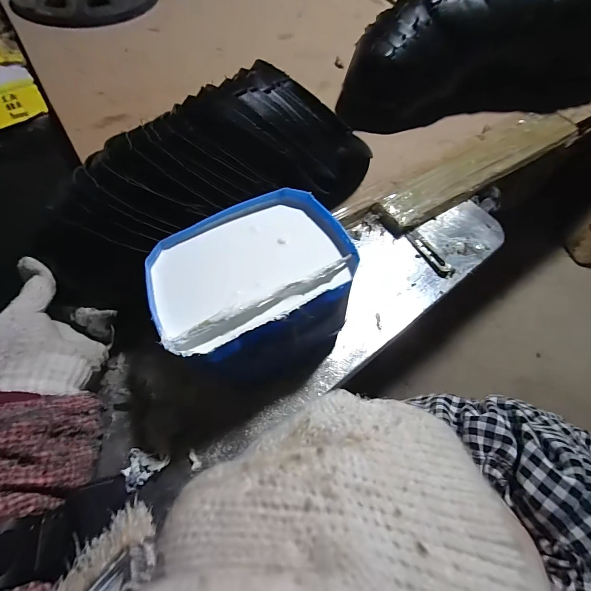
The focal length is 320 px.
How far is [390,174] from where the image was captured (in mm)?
513

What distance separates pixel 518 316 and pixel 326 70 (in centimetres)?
120.4

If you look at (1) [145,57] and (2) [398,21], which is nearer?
(2) [398,21]

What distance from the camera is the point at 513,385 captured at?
127.4 centimetres

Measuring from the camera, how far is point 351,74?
54.2 cm

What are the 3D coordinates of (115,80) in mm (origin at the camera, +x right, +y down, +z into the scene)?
(-329, -400, 614)

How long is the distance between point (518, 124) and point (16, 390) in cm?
83.2

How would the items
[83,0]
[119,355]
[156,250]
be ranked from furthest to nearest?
1. [83,0]
2. [119,355]
3. [156,250]

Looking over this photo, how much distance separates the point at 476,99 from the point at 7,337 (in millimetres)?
765

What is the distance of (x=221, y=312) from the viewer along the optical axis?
0.924 ft

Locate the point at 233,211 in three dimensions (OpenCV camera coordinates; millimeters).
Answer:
(-62, -89, 338)

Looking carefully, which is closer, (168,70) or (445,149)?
(445,149)

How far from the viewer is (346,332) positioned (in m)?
0.41

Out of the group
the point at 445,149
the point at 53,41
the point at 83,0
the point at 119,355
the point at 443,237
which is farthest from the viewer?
the point at 83,0

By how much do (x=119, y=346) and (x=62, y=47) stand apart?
61.8cm

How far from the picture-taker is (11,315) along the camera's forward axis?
0.29 m

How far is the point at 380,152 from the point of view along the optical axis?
1.740 feet

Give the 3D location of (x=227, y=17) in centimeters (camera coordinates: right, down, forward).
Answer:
(-15.1, -63.5, 72.9)

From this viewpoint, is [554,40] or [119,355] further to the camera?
[554,40]

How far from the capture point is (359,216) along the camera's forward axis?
0.48 metres

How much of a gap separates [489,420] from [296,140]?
34.6 cm

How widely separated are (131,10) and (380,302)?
2.828 feet

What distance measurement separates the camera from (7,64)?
661 mm
